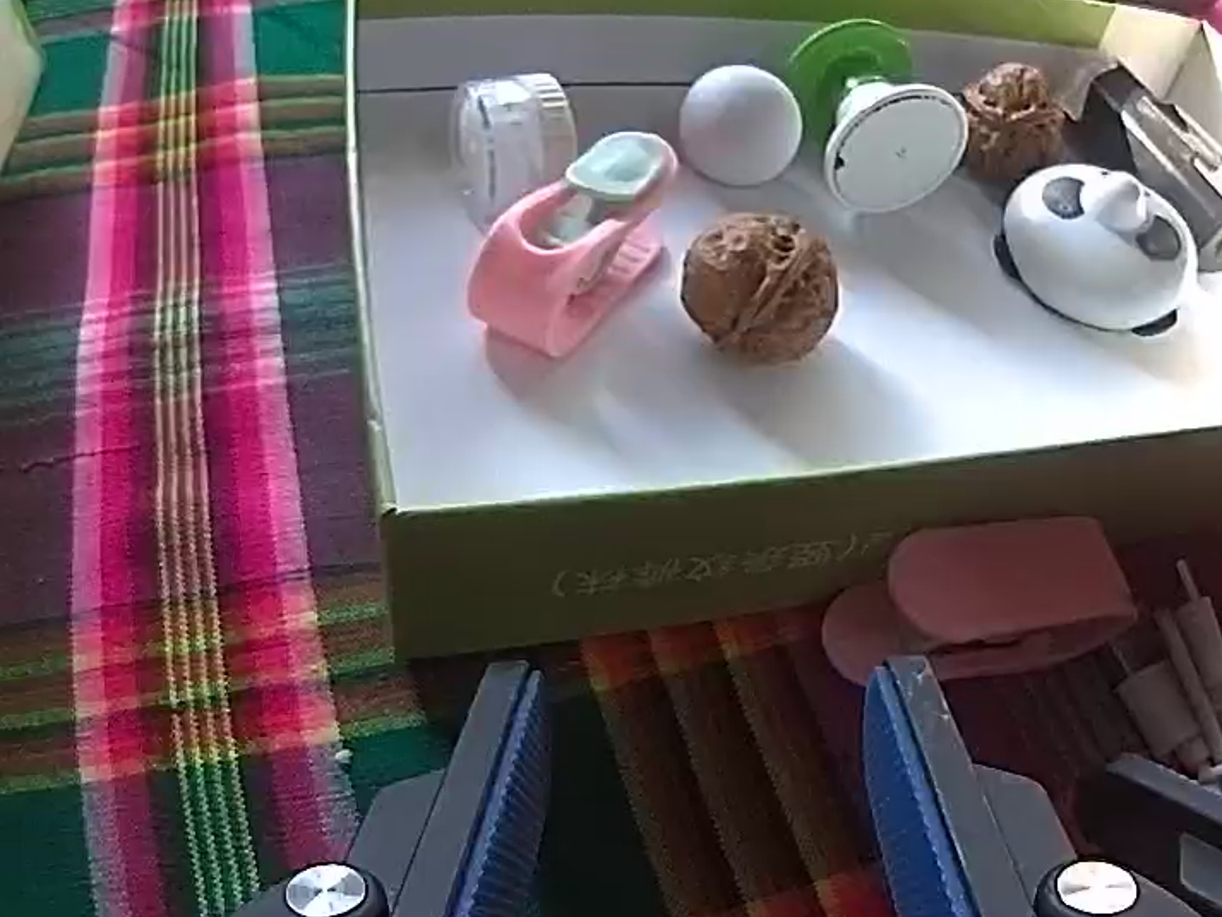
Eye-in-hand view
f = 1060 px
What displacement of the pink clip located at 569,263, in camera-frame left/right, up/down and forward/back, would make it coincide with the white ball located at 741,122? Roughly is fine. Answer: Right: 3 cm, up: 4 cm and forward: 4 cm
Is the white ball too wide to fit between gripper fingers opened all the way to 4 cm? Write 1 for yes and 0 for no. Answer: 0
